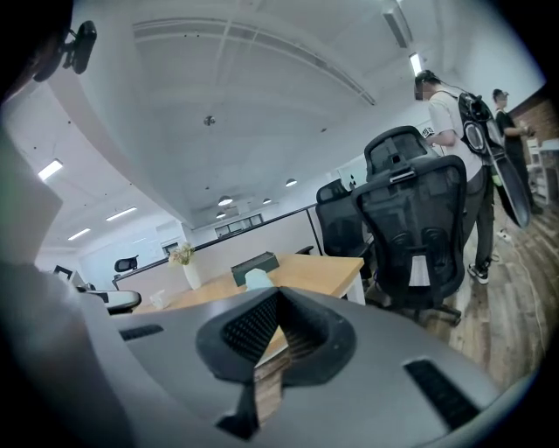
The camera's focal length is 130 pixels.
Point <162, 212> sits 3.88 m from the camera.
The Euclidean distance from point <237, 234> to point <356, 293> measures 0.87 m.
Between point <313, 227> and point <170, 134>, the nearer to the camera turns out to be point <313, 227>.
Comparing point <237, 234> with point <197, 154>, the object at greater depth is point <197, 154>.
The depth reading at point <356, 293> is 0.40 m.
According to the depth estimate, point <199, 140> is 2.58 m from the camera.
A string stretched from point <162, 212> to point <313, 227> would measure 5.26 m.
